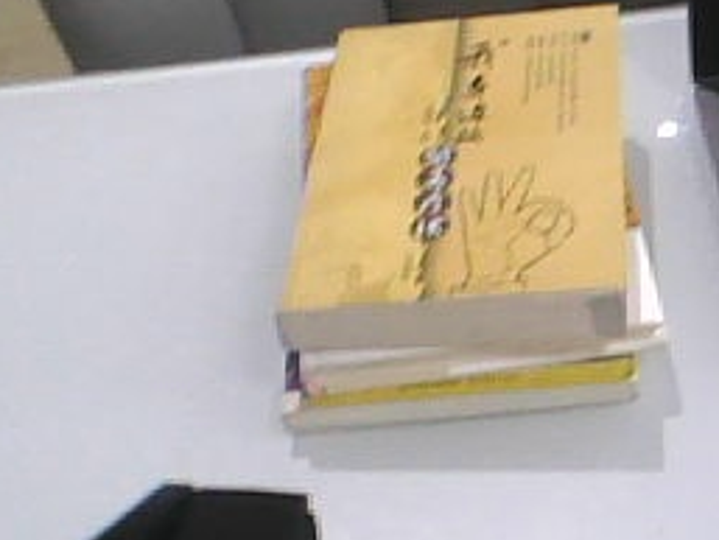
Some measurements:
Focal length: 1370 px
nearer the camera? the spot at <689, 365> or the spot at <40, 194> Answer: The spot at <689, 365> is closer.
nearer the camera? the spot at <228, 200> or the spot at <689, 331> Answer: The spot at <689, 331> is closer.
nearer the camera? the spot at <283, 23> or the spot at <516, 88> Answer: The spot at <516, 88> is closer.
